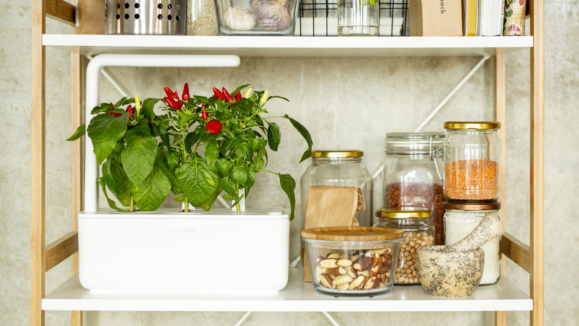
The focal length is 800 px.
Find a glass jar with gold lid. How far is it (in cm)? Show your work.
Pixel: (338, 176)
Endpoints: (308, 167), (371, 192)
Apparent size = √((371 - 308)² + (192 - 167)²) = 68 px
Actual size ≈ 10.7 cm
Depth = focal length × actual size / apparent size = 800 × 10.7 / 68 = 125.9 cm
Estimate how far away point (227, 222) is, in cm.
108.9
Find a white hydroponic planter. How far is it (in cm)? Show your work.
Pixel: (175, 232)
Endpoints: (86, 68), (236, 290)
Apparent size = √((236 - 86)² + (290 - 68)²) = 268 px
Actual size ≈ 36.7 cm
Depth = focal length × actual size / apparent size = 800 × 36.7 / 268 = 109.6 cm
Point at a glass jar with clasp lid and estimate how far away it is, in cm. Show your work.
Pixel: (416, 175)
Endpoints: (405, 133), (435, 243)
Apparent size = √((435 - 405)² + (243 - 133)²) = 114 px
Actual size ≈ 17.5 cm
Depth = focal length × actual size / apparent size = 800 × 17.5 / 114 = 122.8 cm
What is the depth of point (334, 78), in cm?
132.6
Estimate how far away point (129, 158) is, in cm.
103.9
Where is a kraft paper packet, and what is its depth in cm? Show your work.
Pixel: (331, 211)
Endpoints: (303, 280), (347, 187)
Apparent size = √((347 - 303)² + (280 - 187)²) = 103 px
Actual size ≈ 15.1 cm
Depth = focal length × actual size / apparent size = 800 × 15.1 / 103 = 117.3 cm
